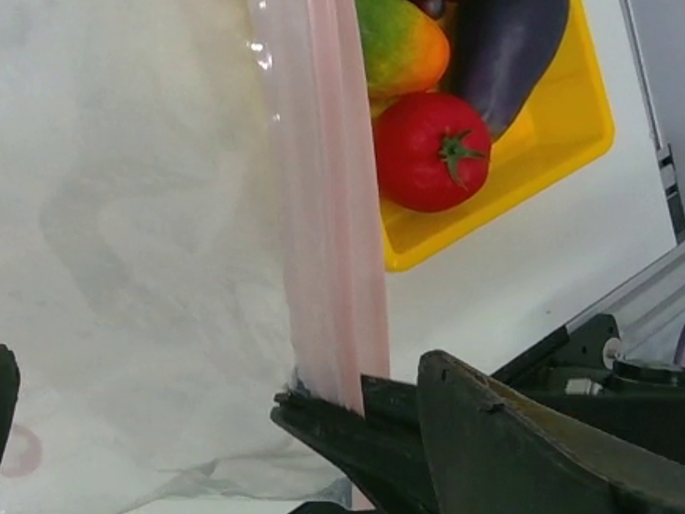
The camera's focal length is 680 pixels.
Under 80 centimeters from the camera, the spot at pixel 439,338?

yes

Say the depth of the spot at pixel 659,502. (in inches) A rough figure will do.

It's about 3 inches away.

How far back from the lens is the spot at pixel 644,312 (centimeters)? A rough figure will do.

It's about 69 centimeters away.

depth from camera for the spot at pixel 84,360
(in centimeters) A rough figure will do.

38 centimeters, roughly.

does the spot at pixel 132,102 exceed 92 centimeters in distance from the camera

no

